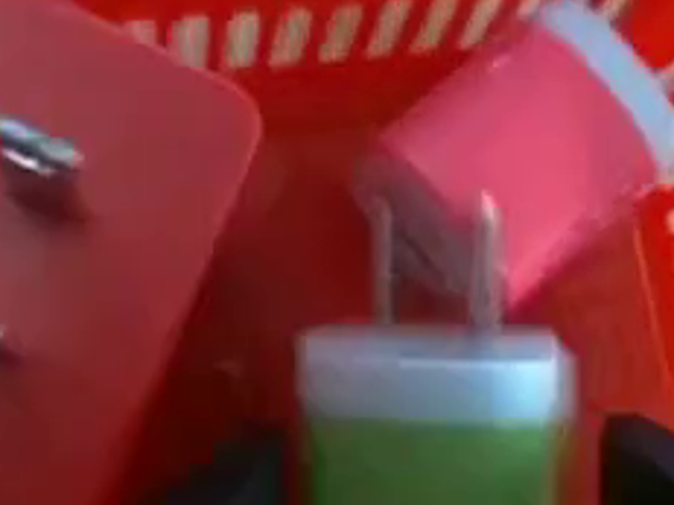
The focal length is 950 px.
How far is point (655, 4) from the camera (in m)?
0.137
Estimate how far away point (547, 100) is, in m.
0.120
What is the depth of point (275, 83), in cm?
13.6
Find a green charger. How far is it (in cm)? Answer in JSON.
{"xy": [433, 401], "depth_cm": 9.5}
